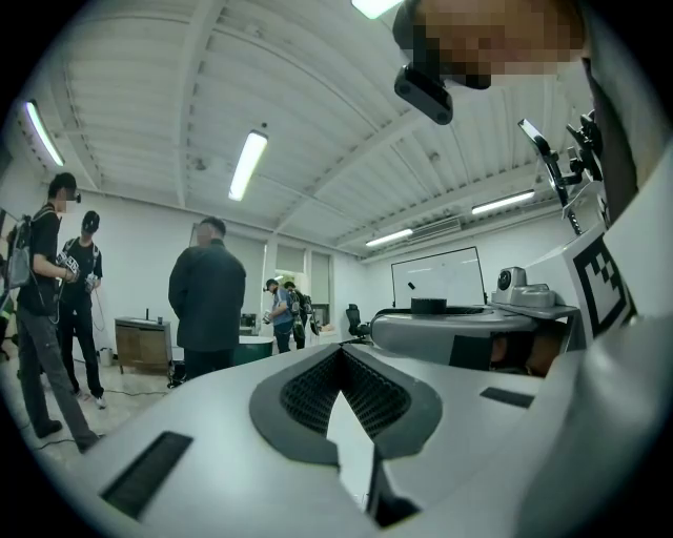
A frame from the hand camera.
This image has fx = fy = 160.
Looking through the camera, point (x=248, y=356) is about 197 centimetres away.
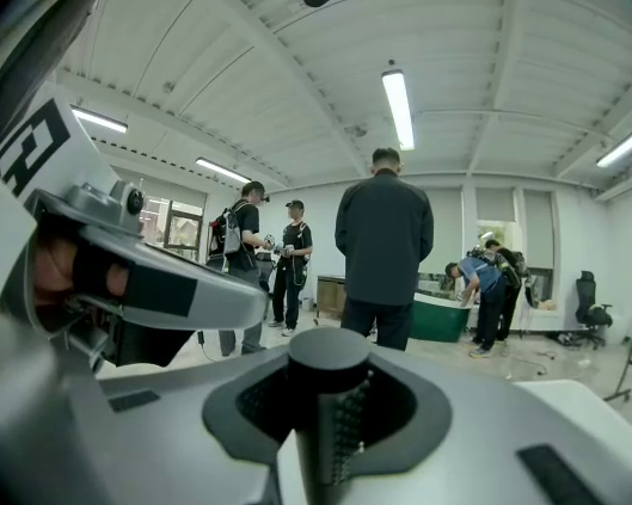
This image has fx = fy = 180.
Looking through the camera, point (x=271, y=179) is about 359 centimetres away.
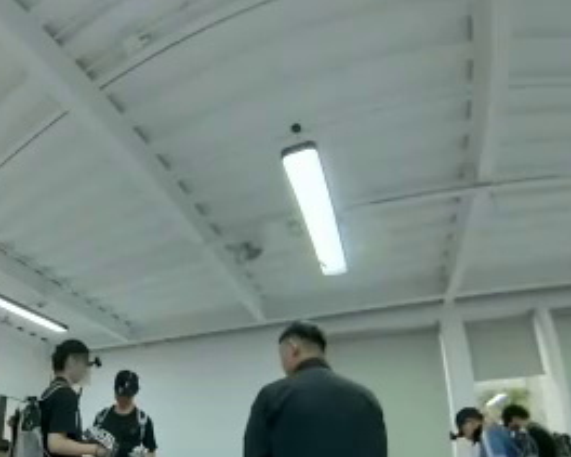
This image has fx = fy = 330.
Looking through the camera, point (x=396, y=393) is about 295 centimetres away.
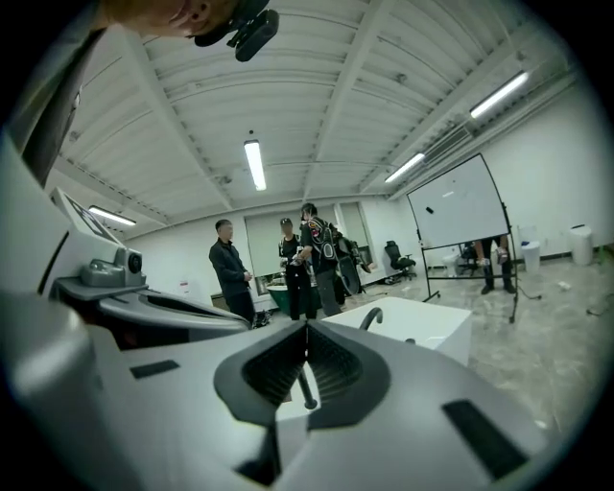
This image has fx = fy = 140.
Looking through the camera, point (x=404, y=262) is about 336 centimetres away.
